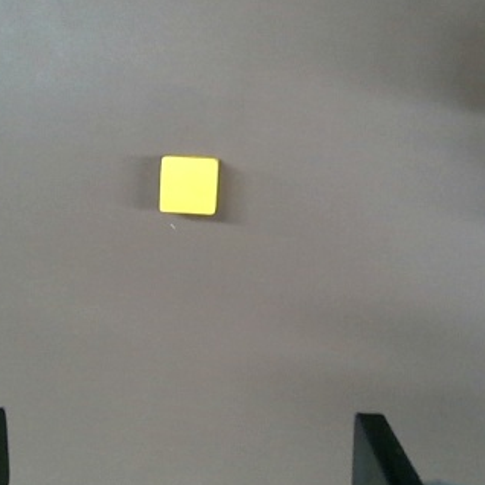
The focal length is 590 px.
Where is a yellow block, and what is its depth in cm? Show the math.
Pixel: (188, 179)
Endpoints: (160, 184), (218, 186)
Apparent size = sqrt((218 - 160)^2 + (186 - 184)^2) = 58 px
Actual size: about 5.1 cm
Depth = focal length * actual size / apparent size = 590 * 5.1 / 58 = 51.9 cm
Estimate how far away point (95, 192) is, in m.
0.570
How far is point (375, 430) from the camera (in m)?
0.134
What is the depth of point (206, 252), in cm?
57.5
